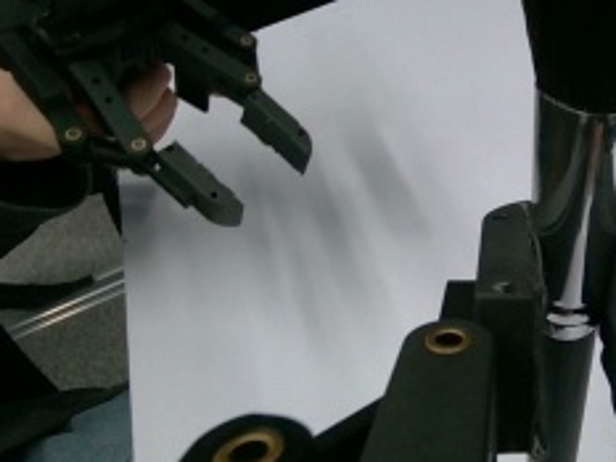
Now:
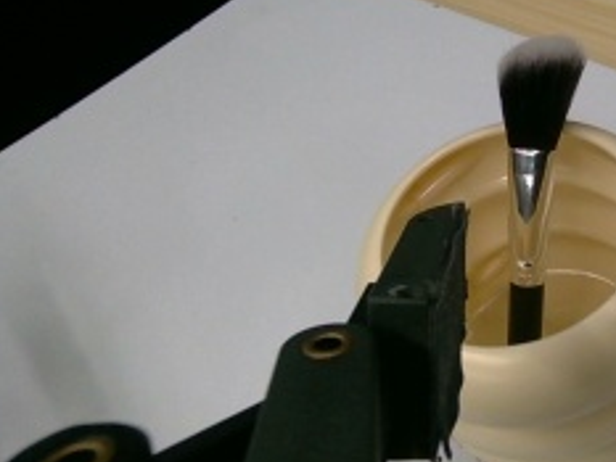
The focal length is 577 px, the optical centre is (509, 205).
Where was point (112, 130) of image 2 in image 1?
[429, 3]
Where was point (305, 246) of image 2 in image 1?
hidden
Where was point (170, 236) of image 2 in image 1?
[482, 96]
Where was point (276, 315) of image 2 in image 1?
hidden
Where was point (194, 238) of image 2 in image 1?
[504, 103]
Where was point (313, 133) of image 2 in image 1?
hidden
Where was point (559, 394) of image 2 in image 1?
out of view
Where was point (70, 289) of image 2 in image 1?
[396, 114]
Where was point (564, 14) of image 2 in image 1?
out of view
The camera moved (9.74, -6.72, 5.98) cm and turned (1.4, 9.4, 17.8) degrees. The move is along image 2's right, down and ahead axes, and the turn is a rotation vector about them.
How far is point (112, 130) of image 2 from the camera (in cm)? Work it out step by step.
Match in image 1: (429, 3)
Lens distortion: small
Corrected for the turn = (429, 3) rotated by (-1.4, -9.4, -17.8) degrees = (273, 60)
Shift in x = 273 - 112 = 161 px
Pixels from centre = 273 - 509 = -236 px
Depth = (focal length * move right - pixels from centre * move ahead) / shift = (577 * 9.74 - (-236) * 5.98) / 161 = (5619.98 - (-1411.28)) / 161 = 7031.26 / 161 = 43.7 cm
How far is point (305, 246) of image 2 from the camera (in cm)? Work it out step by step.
Match in image 1: hidden, so can't triangulate
Depth ≈ 31.4 cm
